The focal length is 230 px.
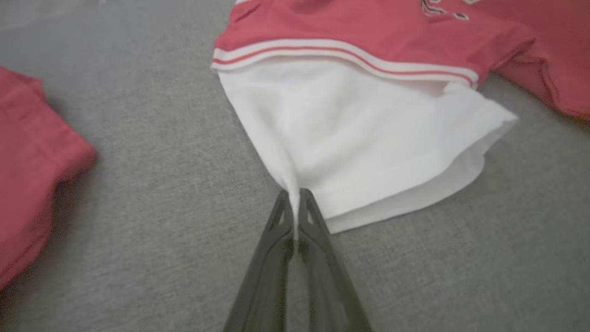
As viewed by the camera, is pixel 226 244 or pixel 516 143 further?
pixel 516 143

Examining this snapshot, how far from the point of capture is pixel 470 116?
0.335ft

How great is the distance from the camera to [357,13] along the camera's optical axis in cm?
16.0

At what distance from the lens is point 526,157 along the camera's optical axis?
117 mm

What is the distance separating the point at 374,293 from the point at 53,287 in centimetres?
13.3

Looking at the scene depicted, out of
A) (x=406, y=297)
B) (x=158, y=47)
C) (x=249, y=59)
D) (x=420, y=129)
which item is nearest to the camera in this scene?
(x=406, y=297)

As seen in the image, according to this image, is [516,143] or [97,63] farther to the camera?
[97,63]

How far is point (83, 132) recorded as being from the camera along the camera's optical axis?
121 millimetres

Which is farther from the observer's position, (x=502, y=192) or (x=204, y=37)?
(x=204, y=37)

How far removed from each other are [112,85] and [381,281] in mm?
188

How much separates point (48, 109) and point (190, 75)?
7.7 centimetres

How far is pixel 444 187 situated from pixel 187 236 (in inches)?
4.70

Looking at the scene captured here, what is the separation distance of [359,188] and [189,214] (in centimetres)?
7.8

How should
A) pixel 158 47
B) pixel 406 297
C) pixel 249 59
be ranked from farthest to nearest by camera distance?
pixel 158 47
pixel 249 59
pixel 406 297

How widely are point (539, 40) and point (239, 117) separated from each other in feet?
0.571

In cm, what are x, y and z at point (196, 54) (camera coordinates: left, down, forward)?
(6.7, -8.3, 15.2)

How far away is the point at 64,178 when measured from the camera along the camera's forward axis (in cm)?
9.5

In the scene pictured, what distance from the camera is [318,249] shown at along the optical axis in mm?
73

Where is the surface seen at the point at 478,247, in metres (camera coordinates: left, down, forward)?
(-0.083, 0.032, 0.098)

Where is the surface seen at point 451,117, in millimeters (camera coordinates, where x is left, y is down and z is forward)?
(-77, -28, 108)

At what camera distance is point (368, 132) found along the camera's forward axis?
0.379 ft

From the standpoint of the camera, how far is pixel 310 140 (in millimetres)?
113

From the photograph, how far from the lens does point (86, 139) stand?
119 millimetres
